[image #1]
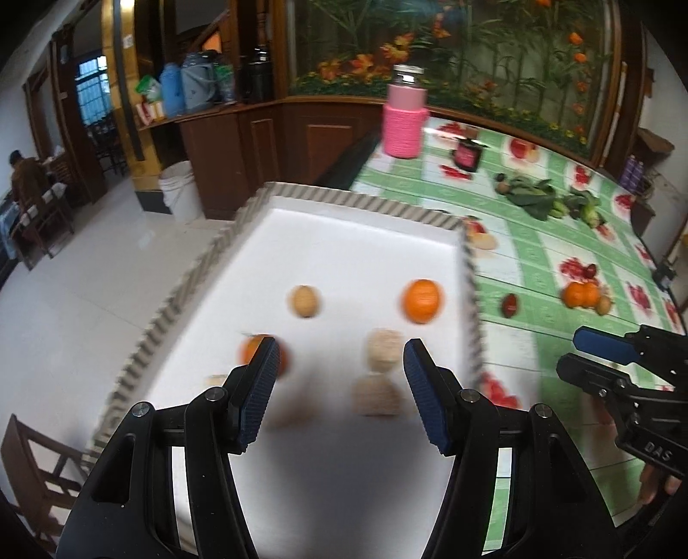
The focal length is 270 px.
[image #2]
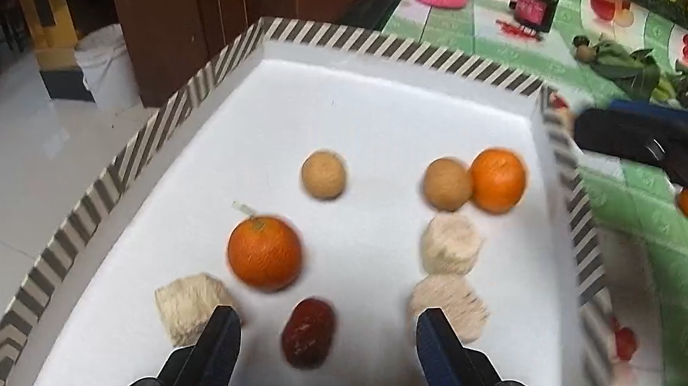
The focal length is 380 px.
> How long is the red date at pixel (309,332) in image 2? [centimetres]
close to 2.8 centimetres
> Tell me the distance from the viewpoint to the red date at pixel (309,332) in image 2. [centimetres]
Maybe 13.6 centimetres.
